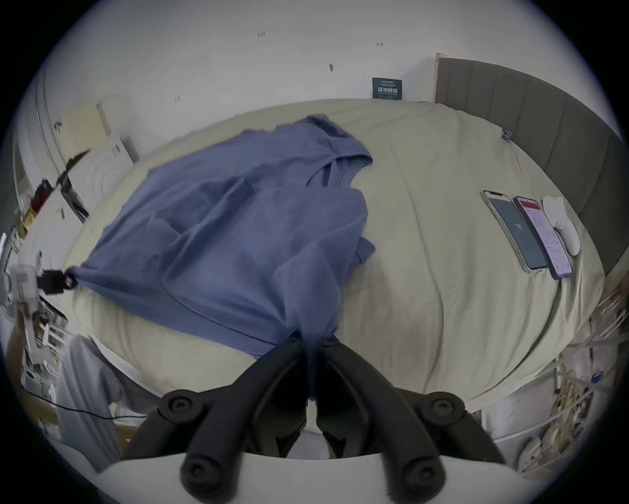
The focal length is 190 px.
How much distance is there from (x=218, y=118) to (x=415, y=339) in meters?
1.35

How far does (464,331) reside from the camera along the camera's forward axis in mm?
108

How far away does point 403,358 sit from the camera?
4.28 inches

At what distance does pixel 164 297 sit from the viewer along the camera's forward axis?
0.16 meters

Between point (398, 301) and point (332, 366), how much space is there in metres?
0.09

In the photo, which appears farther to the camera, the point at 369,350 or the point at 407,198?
the point at 407,198

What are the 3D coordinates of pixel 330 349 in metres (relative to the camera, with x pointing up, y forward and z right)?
(-0.047, 0.082, 0.008)

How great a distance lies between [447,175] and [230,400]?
33.7cm

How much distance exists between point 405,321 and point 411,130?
41.7 cm

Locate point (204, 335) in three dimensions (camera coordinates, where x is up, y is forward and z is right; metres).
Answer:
(-0.076, 0.140, -0.101)

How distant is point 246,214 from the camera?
209mm

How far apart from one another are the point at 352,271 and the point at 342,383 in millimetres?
100

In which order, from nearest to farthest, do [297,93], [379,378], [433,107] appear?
[379,378] → [433,107] → [297,93]

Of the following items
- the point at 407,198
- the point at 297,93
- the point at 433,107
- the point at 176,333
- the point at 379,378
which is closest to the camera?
the point at 379,378

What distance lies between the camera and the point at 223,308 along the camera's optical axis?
0.15 meters

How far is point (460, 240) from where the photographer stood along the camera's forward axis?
15.7 centimetres

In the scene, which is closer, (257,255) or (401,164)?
(257,255)

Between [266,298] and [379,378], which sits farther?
[266,298]

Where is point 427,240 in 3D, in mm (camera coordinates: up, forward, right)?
(12, 162, 111)

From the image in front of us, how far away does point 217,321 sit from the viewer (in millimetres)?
146

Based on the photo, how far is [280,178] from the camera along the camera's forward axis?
0.793 ft

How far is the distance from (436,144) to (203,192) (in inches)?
16.99

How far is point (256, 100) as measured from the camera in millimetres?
802
